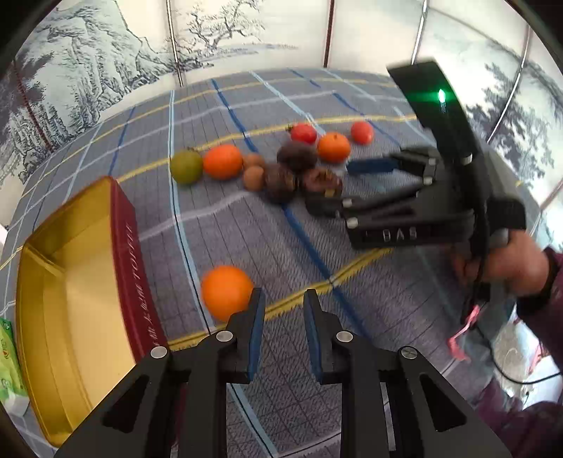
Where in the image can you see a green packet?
[8, 366]

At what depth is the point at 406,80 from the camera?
7.1 centimetres

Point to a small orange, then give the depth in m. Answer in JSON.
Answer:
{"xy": [227, 292], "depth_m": 0.120}

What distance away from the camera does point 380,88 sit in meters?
0.42

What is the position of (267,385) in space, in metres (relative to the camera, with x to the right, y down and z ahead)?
(-0.010, 0.098, 0.120)

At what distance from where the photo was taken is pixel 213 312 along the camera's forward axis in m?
0.12

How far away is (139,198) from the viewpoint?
0.20 meters

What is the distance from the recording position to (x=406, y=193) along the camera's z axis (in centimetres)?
12.3

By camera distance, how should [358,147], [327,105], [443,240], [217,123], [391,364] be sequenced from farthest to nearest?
[327,105] → [217,123] → [358,147] → [443,240] → [391,364]

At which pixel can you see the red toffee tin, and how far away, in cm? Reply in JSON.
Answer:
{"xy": [130, 260], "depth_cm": 13.7}

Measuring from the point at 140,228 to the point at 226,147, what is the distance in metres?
0.12

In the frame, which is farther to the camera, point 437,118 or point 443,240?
point 443,240

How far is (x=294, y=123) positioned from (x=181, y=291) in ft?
0.85

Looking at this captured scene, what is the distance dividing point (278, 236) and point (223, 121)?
0.22 meters

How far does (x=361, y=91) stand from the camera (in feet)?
1.27

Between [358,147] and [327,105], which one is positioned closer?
[358,147]

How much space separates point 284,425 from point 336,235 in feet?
0.51

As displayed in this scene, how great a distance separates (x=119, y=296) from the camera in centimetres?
10.2

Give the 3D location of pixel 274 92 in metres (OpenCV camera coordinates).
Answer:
(-0.016, -0.279, 0.347)

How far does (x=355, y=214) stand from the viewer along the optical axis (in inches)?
5.22
